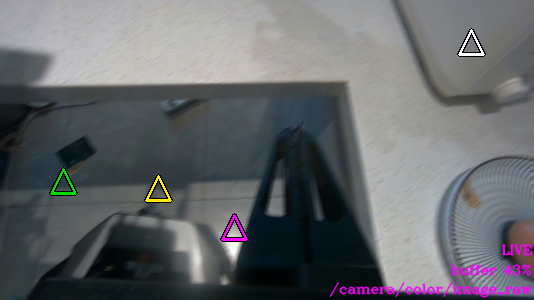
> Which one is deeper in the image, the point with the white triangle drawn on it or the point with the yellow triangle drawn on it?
point with the yellow triangle drawn on it
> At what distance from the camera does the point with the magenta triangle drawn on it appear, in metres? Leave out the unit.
1.098
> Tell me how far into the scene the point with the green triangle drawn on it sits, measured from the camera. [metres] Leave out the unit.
1.126
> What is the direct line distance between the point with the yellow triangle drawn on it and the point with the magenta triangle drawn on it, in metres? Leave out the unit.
0.362
